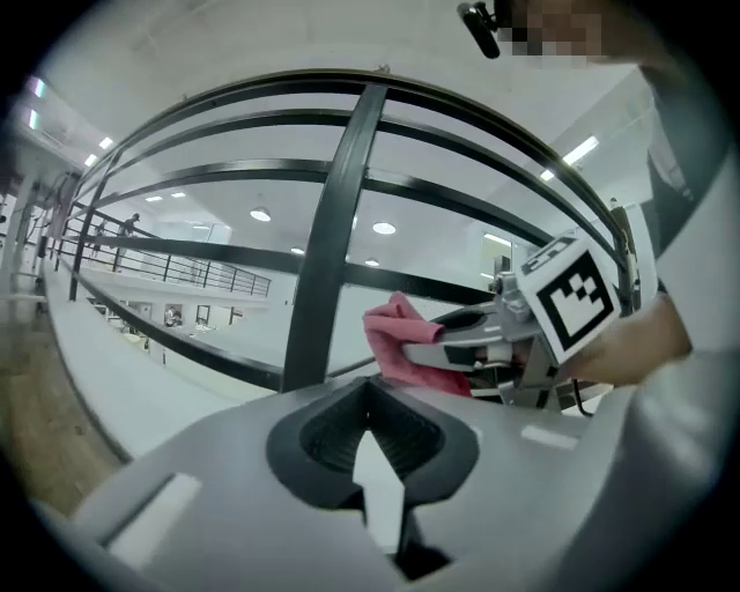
Is the point at [305, 187] less than 2 m out from the lens?
No.
What's the range from the camera to the cloth seen at [400, 342] in metres?
0.18 m.
How far is the point at [324, 369] to the post seen at [330, 232] in metres?
0.19 m.
